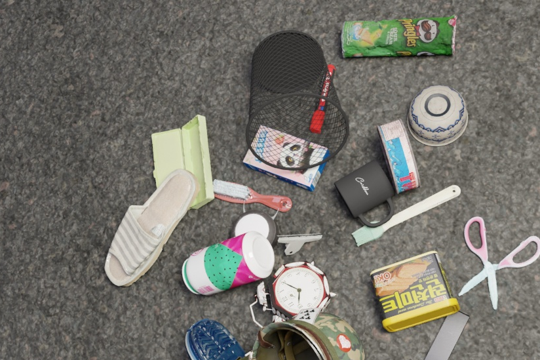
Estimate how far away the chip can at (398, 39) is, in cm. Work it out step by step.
Edges: (341, 38), (455, 35)
Real size across the line of sight ≈ 22.6 cm
Apparent size = √((455 - 341)² + (38 - 35)²) = 114 px
Focal length ≈ 600 px
Distance from the camera = focal length × real size / apparent size = 600 × 22.6 / 114 = 118.9 cm
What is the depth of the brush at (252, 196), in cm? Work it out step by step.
Edges: (213, 189), (292, 204)
Real size across the line of sight ≈ 16.0 cm
Apparent size = √((292 - 213)² + (204 - 189)²) = 80 px
Distance from the camera = focal length × real size / apparent size = 600 × 16.0 / 80 = 120.0 cm
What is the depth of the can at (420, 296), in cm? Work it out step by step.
Edges: (381, 323), (457, 300)
Real size across the line of sight ≈ 13.9 cm
Apparent size = √((457 - 381)² + (323 - 300)²) = 79 px
Distance from the camera = focal length × real size / apparent size = 600 × 13.9 / 79 = 105.6 cm
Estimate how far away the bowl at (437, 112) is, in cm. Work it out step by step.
Edges: (407, 117), (468, 117)
Real size across the line of sight ≈ 11.6 cm
Apparent size = 468 - 407 = 61 px
Distance from the camera = focal length × real size / apparent size = 600 × 11.6 / 61 = 114.1 cm
